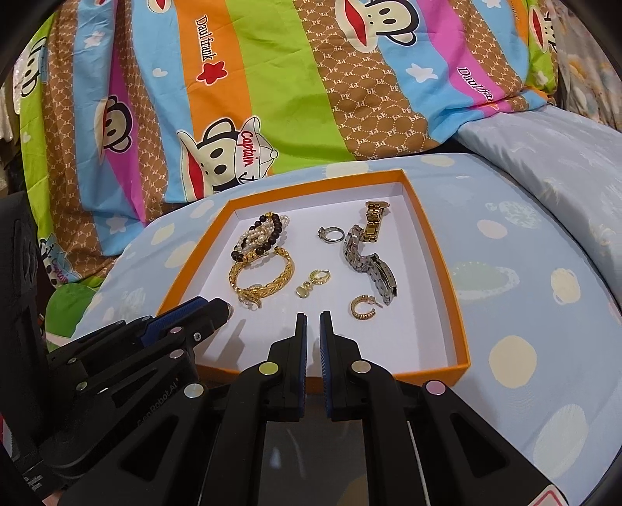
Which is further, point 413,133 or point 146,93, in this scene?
point 146,93

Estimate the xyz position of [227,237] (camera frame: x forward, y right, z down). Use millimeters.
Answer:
(267, -98, -28)

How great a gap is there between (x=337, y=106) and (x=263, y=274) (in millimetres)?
349

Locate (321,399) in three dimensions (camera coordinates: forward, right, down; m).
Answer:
(0.122, 0.005, 0.078)

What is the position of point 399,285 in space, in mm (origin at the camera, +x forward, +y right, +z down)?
(163, 62, 17)

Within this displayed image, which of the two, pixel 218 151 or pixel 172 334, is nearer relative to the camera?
pixel 172 334

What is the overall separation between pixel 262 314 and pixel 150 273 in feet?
0.677

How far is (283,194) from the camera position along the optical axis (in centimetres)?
26.8

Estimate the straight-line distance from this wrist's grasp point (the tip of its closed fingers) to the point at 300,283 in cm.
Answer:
6.6

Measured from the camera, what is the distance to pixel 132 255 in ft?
1.105

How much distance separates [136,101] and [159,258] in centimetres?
52.0

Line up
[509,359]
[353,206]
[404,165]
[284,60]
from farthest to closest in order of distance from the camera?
[284,60]
[404,165]
[353,206]
[509,359]

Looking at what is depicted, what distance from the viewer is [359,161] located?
0.332 metres

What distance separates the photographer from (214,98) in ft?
1.258

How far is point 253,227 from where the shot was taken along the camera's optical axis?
0.259 metres

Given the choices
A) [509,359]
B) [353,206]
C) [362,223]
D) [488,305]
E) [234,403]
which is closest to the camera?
[234,403]

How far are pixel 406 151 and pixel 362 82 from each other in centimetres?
17.2

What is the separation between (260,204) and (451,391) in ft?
0.881

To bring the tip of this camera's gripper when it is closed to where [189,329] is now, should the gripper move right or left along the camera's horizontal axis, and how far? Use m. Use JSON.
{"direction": "left", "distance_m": 0.069}

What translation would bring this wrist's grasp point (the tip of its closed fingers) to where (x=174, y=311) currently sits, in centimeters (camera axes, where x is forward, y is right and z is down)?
(0.4, -8.9, -0.5)

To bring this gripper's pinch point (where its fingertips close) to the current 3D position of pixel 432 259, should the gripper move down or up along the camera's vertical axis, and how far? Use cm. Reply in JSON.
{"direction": "up", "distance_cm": 3.8}

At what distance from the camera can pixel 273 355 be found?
9.0cm

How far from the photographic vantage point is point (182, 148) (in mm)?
424

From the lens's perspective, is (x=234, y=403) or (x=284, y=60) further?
(x=284, y=60)

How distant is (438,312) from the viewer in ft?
0.454

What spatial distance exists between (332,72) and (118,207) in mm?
605

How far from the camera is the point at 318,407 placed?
118 mm
